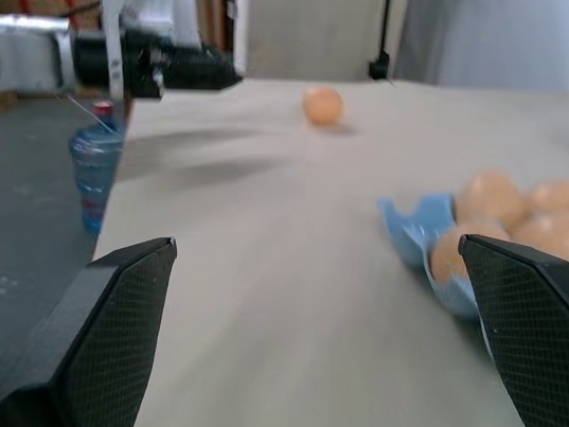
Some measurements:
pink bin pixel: Can't see any pink bin
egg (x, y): column 322, row 104
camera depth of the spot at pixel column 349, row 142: 45.4 centimeters
